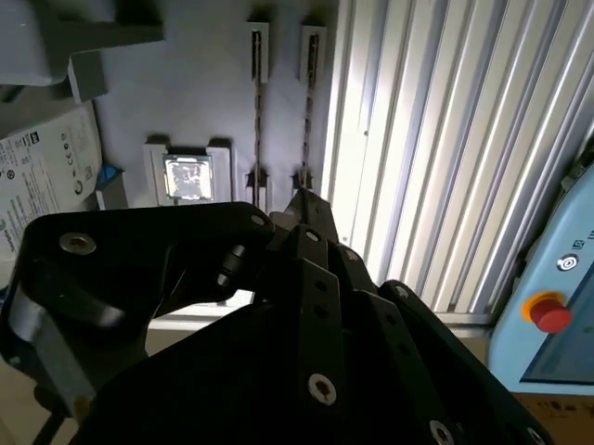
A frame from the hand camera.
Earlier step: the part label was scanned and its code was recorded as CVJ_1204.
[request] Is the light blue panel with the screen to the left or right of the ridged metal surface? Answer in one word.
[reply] Right
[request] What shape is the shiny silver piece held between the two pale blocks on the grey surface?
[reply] It is roughly square.
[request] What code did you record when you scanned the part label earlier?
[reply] The code was CVJ_1204.
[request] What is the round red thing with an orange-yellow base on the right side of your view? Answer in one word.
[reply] Button
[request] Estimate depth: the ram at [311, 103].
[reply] ~26.8 centimeters
